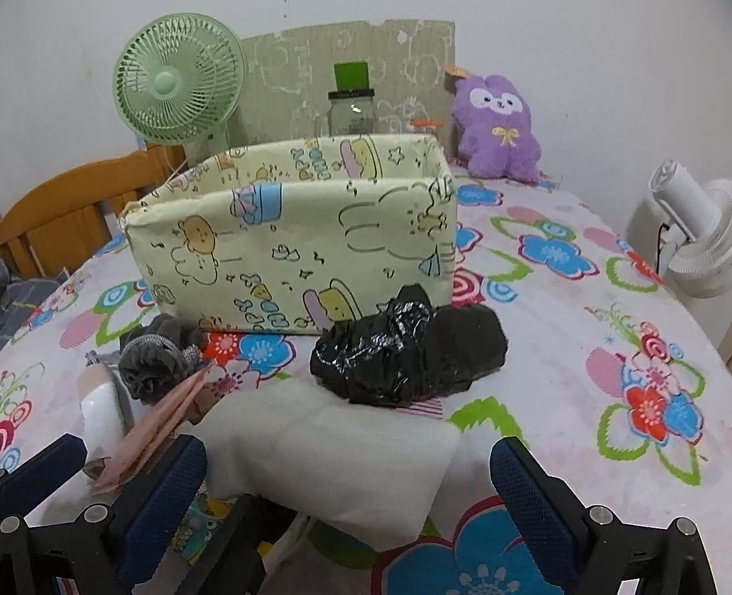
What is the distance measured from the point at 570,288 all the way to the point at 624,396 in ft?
0.364

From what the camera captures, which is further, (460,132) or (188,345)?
(460,132)

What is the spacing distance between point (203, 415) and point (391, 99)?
0.616 meters

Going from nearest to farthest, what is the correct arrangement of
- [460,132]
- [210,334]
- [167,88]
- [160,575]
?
[160,575] < [210,334] < [167,88] < [460,132]

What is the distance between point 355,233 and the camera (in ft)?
0.559

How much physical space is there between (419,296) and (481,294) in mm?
96

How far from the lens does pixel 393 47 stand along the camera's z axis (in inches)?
20.53

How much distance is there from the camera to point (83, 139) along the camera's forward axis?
591 millimetres

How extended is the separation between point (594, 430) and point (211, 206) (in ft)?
0.745

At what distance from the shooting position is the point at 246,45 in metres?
0.520

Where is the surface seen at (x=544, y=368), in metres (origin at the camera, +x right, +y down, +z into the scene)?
(0.104, 0.038, 0.182)

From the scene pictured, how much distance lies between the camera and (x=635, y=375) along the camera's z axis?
0.557ft

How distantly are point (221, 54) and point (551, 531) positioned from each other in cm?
55.1

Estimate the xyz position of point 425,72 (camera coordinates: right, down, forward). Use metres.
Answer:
(0.112, -0.416, 0.545)

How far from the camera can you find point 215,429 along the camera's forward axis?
106mm

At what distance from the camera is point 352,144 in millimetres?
281

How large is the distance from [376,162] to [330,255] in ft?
0.475

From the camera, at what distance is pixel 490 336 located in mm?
171

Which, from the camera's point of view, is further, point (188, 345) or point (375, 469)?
point (188, 345)

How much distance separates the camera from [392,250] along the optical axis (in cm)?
17.4

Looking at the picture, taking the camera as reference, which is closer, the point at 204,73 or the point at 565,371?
the point at 565,371

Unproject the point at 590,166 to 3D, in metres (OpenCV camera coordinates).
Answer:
(0.471, -0.290, 0.597)

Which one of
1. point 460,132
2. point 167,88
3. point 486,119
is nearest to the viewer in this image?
point 167,88
